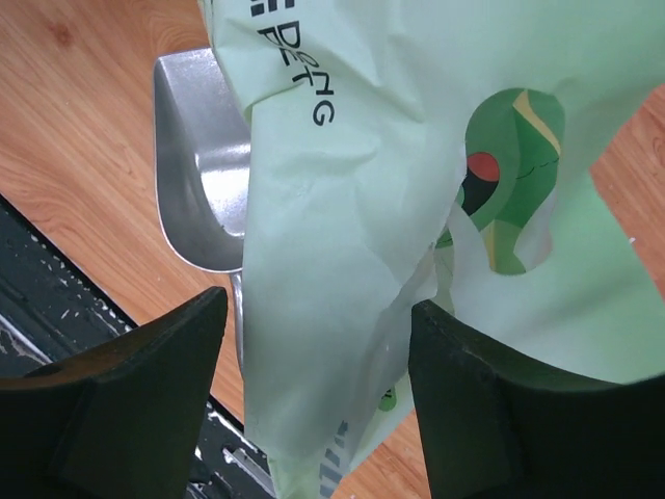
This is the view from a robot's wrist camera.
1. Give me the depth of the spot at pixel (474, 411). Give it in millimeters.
76 millimeters
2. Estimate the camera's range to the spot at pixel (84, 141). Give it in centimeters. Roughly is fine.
28 centimeters
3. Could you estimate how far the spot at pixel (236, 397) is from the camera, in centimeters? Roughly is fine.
31 centimeters
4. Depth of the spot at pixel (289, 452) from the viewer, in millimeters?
135 millimeters
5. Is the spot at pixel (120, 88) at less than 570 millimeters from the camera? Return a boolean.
true
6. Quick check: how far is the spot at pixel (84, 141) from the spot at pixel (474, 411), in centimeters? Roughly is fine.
31 centimeters
